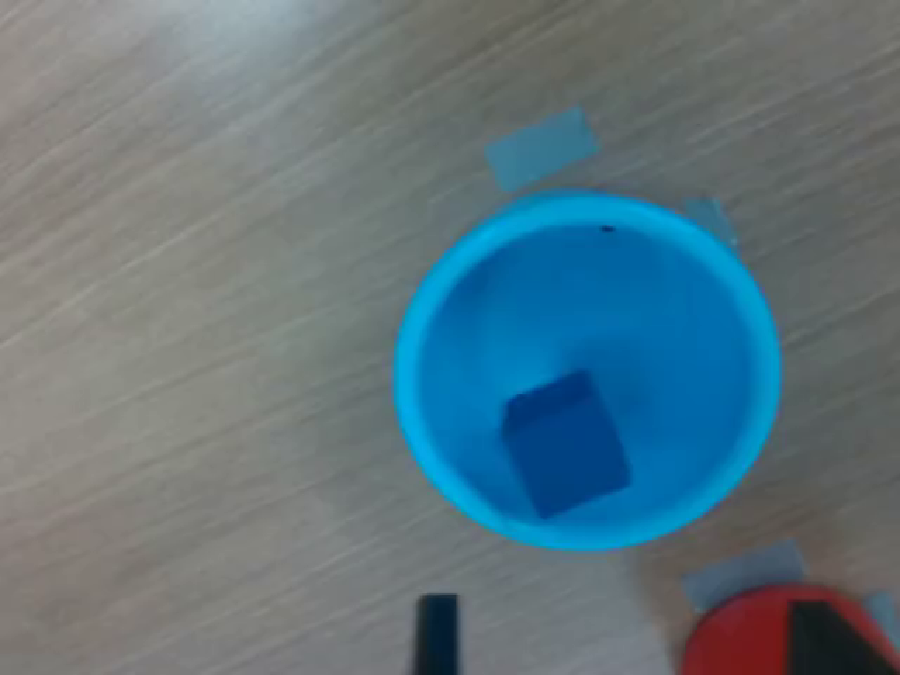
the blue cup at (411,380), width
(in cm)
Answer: I'd estimate 10.0 cm.
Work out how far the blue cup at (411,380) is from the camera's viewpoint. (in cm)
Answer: 23.3 cm or so.
